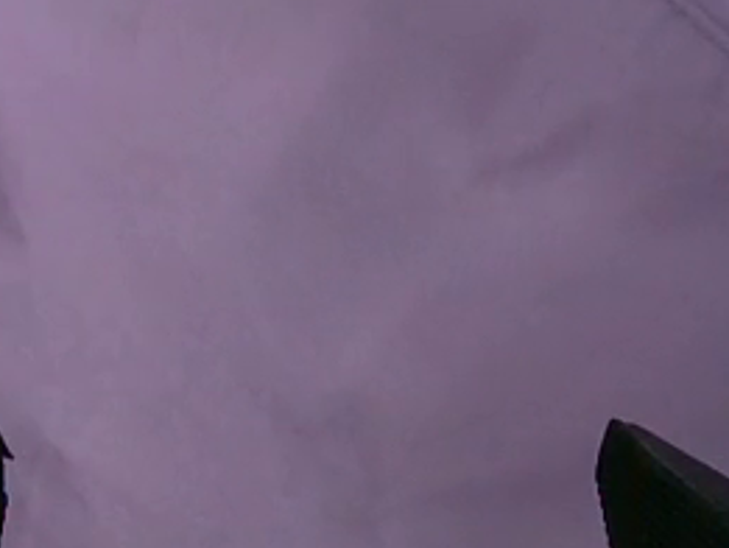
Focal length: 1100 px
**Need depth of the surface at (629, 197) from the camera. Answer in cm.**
Around 19.5 centimeters.

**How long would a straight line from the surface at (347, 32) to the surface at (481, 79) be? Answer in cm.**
Around 2.9 centimeters.

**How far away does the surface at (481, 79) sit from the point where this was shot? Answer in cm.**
Around 20.4 centimeters.

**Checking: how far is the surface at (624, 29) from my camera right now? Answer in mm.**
Around 196 millimeters.

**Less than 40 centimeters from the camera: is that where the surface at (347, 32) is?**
Yes.

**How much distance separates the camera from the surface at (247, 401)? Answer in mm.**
Around 223 millimeters.

